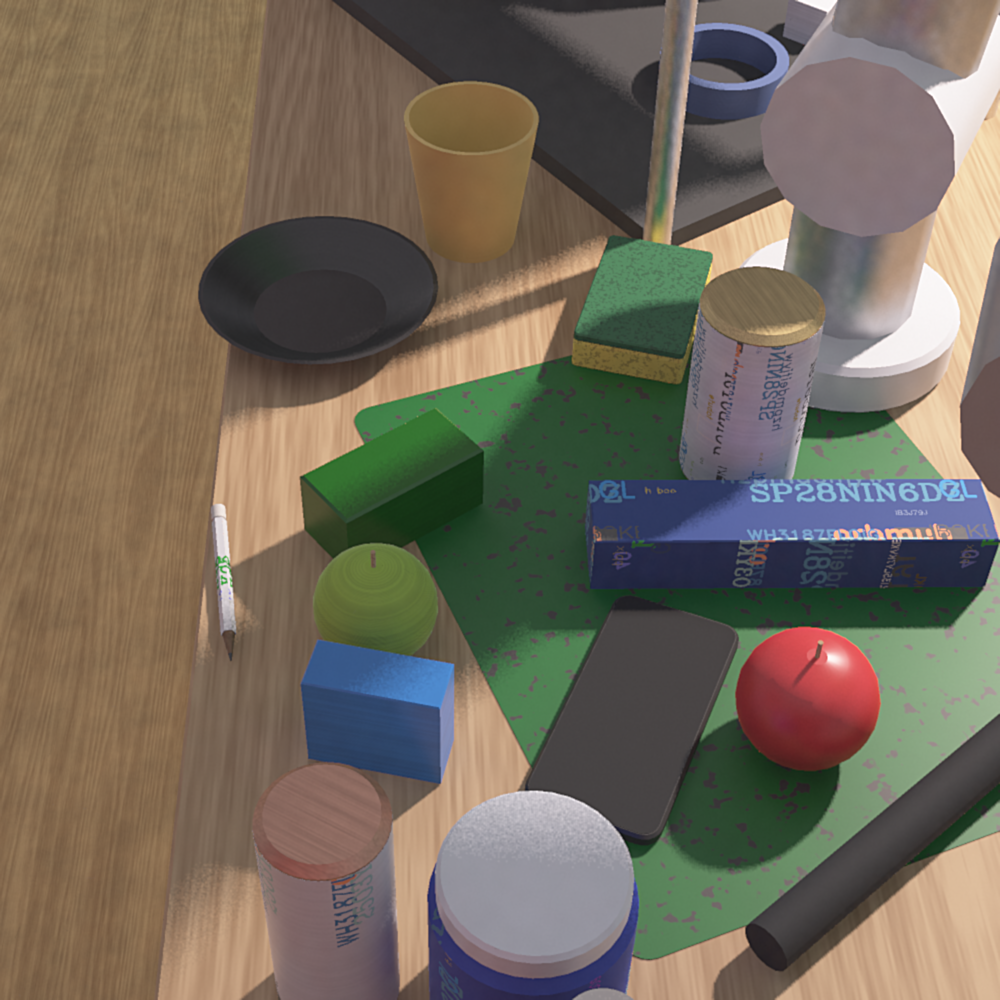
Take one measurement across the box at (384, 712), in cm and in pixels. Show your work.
Physical size ≈ 7.2 cm
Opposite edges: (302, 697), (453, 725)
Apparent size = √((453 - 302)² + (725 - 697)²) = 154 px
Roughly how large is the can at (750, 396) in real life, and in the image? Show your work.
Physical size ≈ 11.7 cm
Opposite edges: (740, 479), (767, 267)
Apparent size = √((767 - 740)² + (479 - 267)²) = 214 px
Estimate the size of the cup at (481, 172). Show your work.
Physical size ≈ 11.4 cm
Opposite edges: (464, 82), (497, 257)
Apparent size = √((497 - 464)² + (257 - 82)²) = 178 px
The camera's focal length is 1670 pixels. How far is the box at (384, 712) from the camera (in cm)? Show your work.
Distance = focal length · physical size / apparent size = 1670 · 7.2 / 154 = 78.1 cm
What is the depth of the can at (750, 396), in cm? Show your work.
Distance = focal length · physical size / apparent size = 1670 · 11.7 / 214 = 91.3 cm
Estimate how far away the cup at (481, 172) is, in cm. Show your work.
Distance = focal length · physical size / apparent size = 1670 · 11.4 / 178 = 107.0 cm
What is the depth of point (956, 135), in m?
0.859
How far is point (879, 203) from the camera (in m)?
0.900
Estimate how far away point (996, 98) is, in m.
1.220
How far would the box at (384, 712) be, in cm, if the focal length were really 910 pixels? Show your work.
Distance = focal length · physical size / apparent size = 910 · 7.2 / 154 = 42.5 cm
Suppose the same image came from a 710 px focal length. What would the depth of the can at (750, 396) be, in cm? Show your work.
Distance = focal length · physical size / apparent size = 710 · 11.7 / 214 = 38.8 cm
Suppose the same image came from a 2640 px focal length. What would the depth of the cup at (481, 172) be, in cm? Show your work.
Distance = focal length · physical size / apparent size = 2640 · 11.4 / 178 = 169.1 cm
